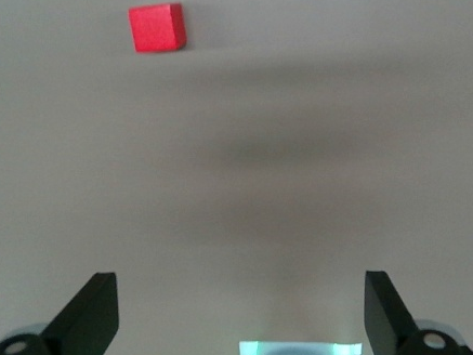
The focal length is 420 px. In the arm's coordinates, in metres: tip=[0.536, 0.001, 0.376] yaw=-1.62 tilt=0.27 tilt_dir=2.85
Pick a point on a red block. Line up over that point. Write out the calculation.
Red block: pixel (158, 28)
Spot straight below the gripper: (279, 68)
Error right in the image ≈ -0.131 m
Error up in the image ≈ 0.057 m
Image right, in the arm's axes = (cos(yaw), sin(yaw)) = (cos(-1.62), sin(-1.62)) = (-0.049, -0.999)
Image up, in the arm's axes = (-sin(yaw), cos(yaw)) = (0.999, -0.049)
Move = error right · image right + error up · image up = -0.131 · (-0.049, -0.999) + 0.057 · (0.999, -0.049) = (0.063, 0.128) m
Target = tip + move = (0.536, 0.001) + (0.063, 0.128) = (0.599, 0.129) m
Distance to move = √(0.063² + 0.128²) = 0.143 m
Already lined up (within 0.02 m)? 0.143 ≥ 0.02, so no
